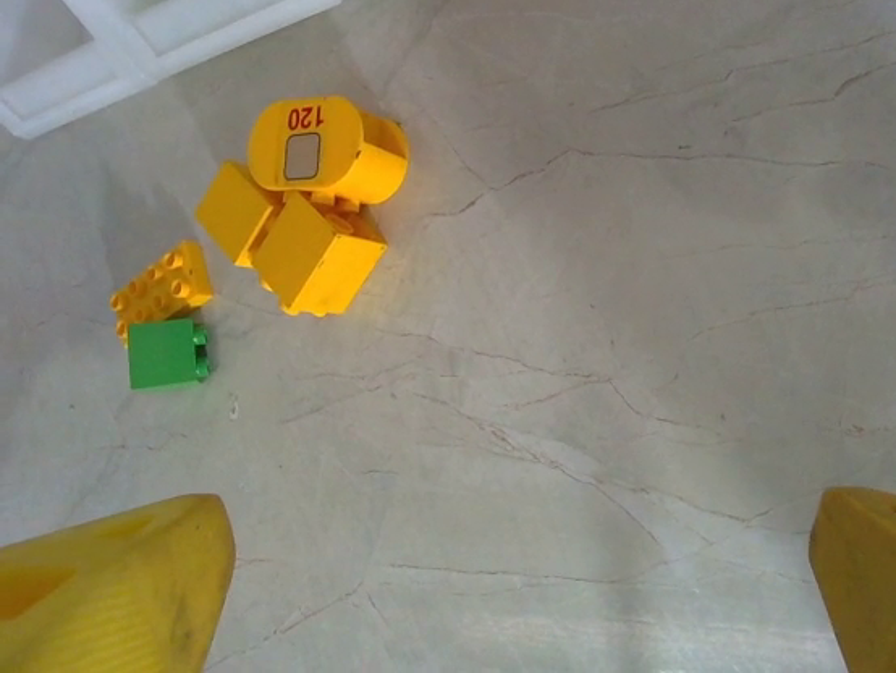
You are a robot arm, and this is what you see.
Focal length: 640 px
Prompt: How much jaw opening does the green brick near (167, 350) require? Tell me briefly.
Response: 3.5 cm or so.

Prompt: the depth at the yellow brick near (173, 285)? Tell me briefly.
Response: Roughly 31.6 cm from the viewpoint.

